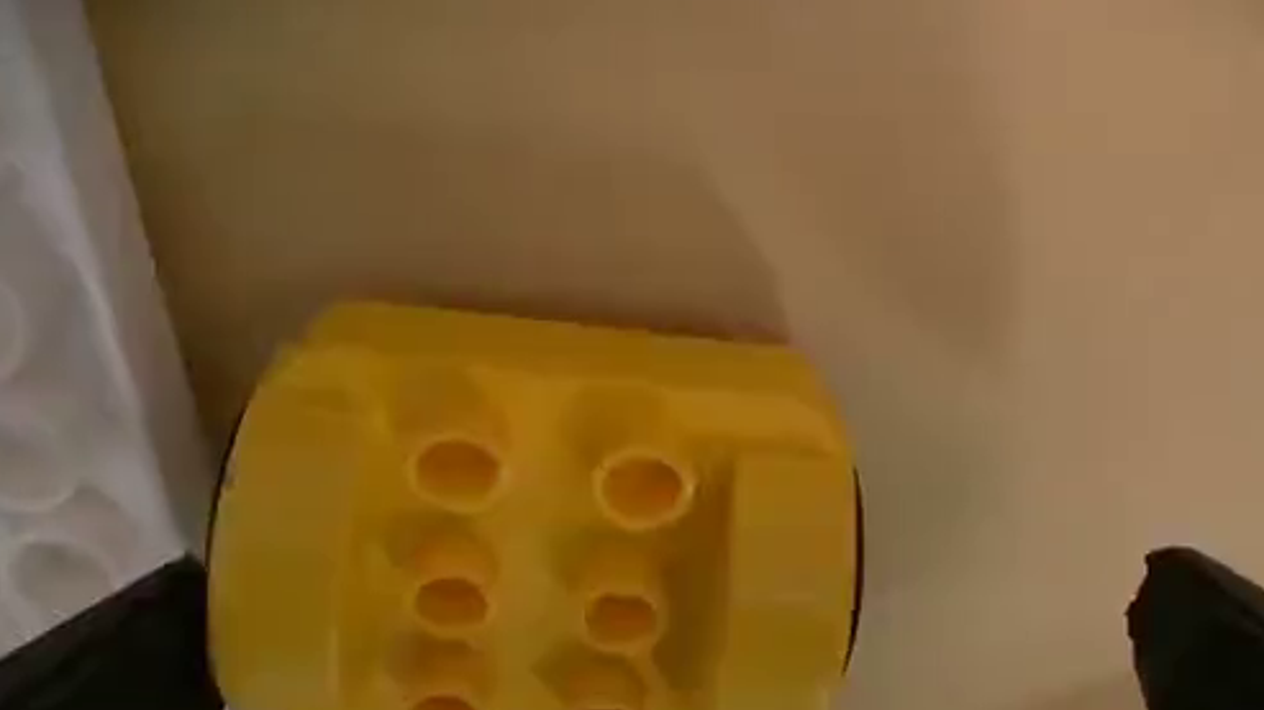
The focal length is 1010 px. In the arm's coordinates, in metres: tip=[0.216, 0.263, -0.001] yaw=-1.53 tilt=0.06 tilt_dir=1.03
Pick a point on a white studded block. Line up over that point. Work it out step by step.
White studded block: at (11, 301)
Going straight down, the gripper lands at: (684, 597)
Error right in the picture ≈ -0.064 m
Error up in the picture ≈ 0.028 m
Picture right, in the arm's axes = (cos(yaw), sin(yaw)) = (cos(-1.53), sin(-1.53)) = (0.041, -0.999)
Picture up, in the arm's axes = (-sin(yaw), cos(yaw)) = (0.999, 0.041)
Move = error right × picture right + error up × picture up = -0.064 × (0.041, -0.999) + 0.028 × (0.999, 0.041) = (0.025, 0.065) m
New position = tip + move = (0.216, 0.263) + (0.025, 0.065) = (0.241, 0.328) m
Length of the move = √(0.025² + 0.065²) = 0.070 m
Lined up before moving (within 0.02 m)? 0.070 ≥ 0.02, so no
